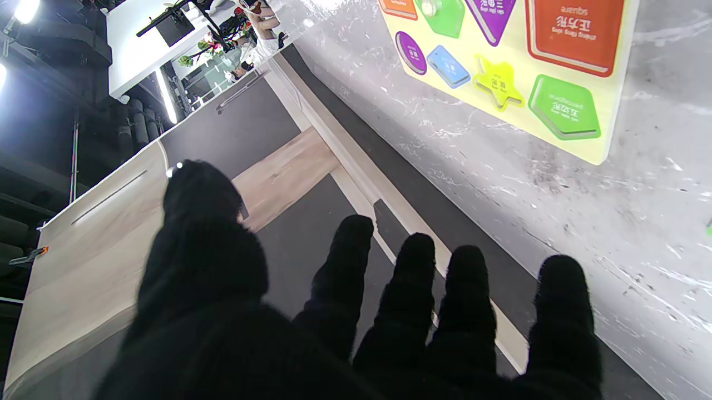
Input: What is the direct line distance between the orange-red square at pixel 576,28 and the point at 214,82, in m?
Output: 4.290
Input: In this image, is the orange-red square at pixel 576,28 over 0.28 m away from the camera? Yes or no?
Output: no
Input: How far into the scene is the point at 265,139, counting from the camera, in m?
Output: 0.889
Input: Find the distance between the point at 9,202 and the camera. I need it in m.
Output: 1.894
